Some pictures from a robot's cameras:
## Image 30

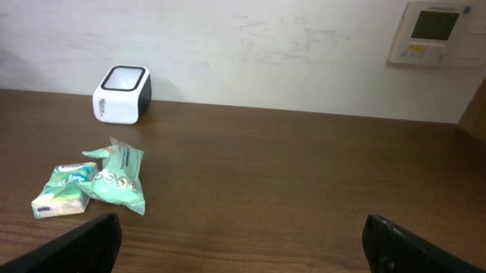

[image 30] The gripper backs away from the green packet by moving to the right.
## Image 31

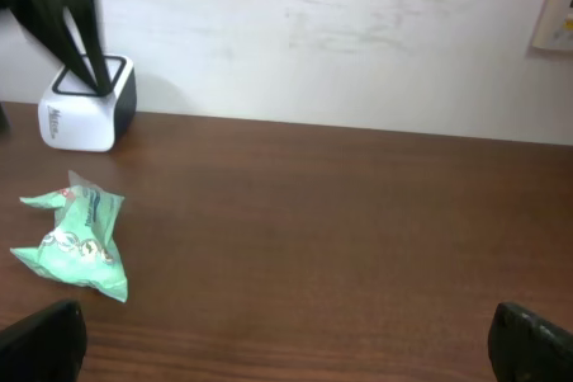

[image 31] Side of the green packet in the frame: left.
